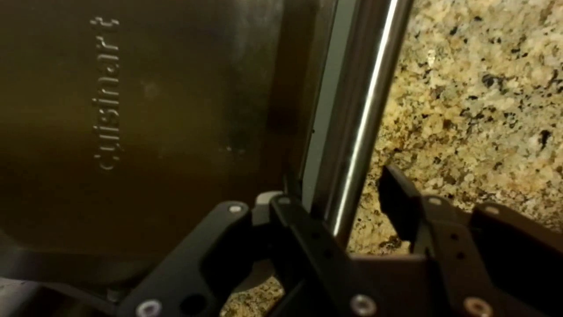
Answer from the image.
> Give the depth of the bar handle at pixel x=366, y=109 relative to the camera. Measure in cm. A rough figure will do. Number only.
12
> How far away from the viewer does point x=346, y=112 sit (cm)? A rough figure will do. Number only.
12
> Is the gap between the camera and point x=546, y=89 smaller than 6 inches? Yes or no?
No.
